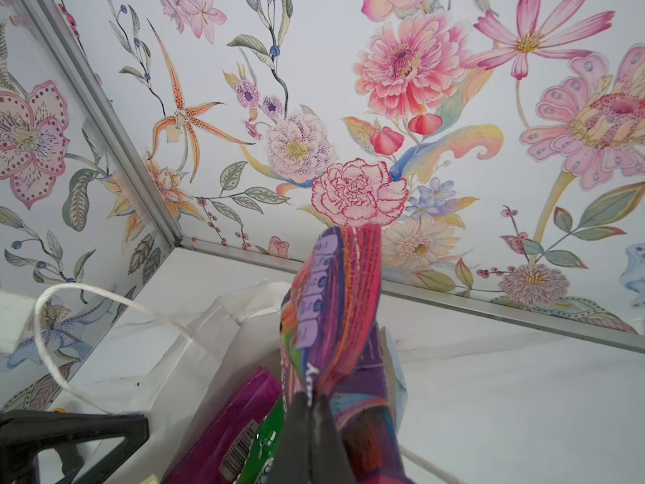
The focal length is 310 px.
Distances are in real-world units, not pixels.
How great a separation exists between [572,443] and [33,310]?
557 millimetres

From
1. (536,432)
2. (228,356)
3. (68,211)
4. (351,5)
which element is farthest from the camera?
(68,211)

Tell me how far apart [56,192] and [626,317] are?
925 millimetres

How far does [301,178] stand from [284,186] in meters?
0.04

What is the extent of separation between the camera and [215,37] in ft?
1.27

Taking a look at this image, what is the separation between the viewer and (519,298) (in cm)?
53.0

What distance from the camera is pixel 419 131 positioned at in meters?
0.40

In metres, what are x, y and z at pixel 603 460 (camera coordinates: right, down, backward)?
(0.328, 0.240, -0.382)

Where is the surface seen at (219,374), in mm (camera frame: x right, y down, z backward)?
(-95, 114, -276)

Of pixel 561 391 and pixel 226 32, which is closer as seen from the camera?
pixel 226 32

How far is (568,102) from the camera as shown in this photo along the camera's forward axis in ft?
1.10

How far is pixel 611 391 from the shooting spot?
42.8cm

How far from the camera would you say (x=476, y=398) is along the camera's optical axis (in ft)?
1.42

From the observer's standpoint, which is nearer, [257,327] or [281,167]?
[257,327]

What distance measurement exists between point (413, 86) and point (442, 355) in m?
0.36

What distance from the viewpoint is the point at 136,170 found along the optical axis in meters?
0.59

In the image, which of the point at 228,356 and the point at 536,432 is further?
the point at 536,432

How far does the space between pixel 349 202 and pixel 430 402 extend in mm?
299

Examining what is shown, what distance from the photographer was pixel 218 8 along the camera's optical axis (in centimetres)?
36.3

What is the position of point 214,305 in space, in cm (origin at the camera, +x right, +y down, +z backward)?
(-9.5, 5.2, -26.3)

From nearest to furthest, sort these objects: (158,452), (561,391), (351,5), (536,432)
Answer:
(158,452)
(351,5)
(536,432)
(561,391)

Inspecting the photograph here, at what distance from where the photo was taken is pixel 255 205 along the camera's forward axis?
0.58 m

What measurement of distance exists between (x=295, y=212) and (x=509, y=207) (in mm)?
335
